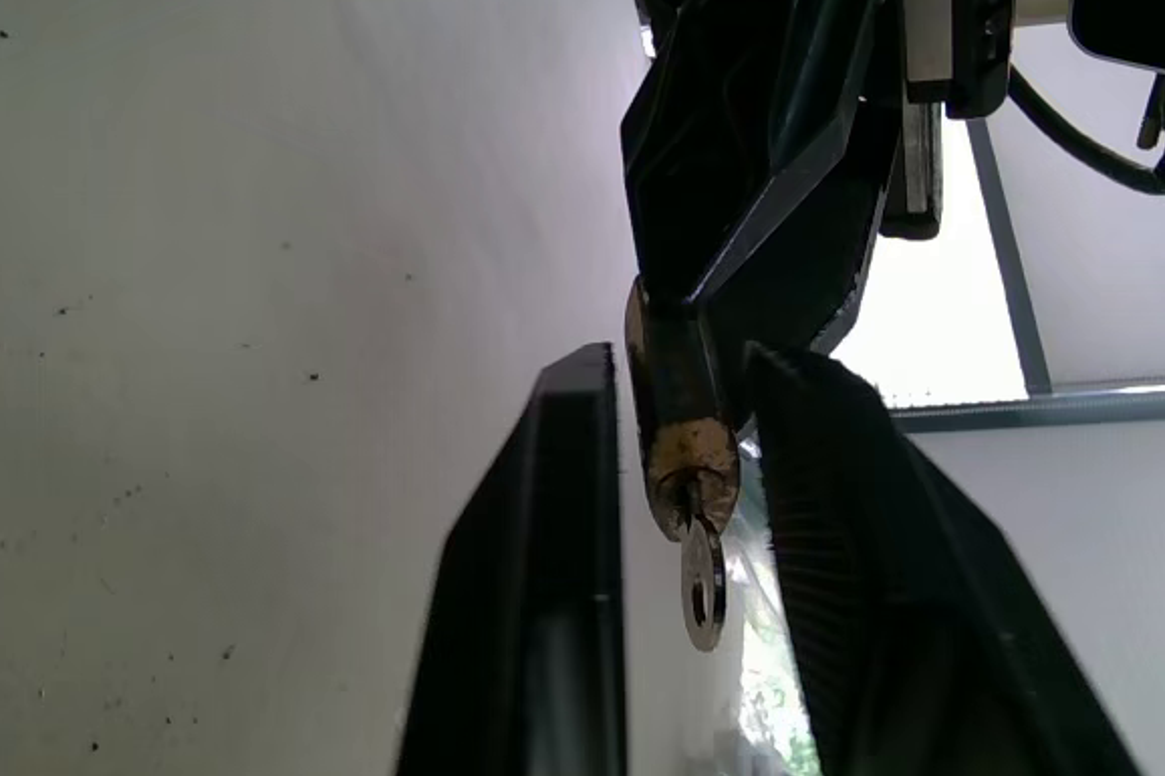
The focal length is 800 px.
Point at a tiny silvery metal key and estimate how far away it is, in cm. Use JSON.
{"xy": [704, 585], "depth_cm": 8.9}
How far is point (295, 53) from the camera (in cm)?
21.1
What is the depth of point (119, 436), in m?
0.142
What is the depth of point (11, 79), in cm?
13.2
